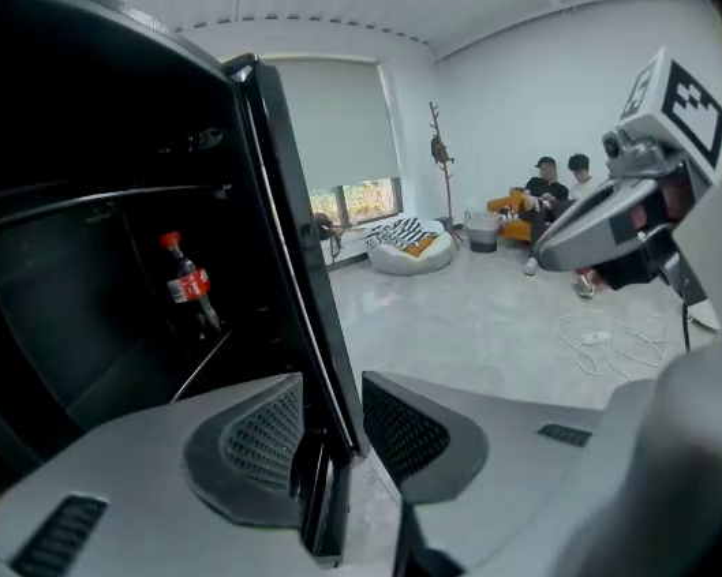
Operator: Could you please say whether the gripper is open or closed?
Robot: The gripper is open, with a gap between its two fingers.
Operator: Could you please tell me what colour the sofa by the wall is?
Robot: The sofa is orange.
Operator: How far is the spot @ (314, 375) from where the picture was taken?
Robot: Maybe 39.7 centimeters.
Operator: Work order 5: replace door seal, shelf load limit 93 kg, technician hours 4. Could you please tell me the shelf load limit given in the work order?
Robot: The shelf load limit is 93 kg.
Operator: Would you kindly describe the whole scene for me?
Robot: The camera looks past two grey gripper fingers into a bright room with pale walls and a shiny floor. On the left is an open black cabinet or fridge with a bottle inside, while part of another robot arm is visible on the right. In the background, two people sit near a window, a beanbag and a wooden coat stand.
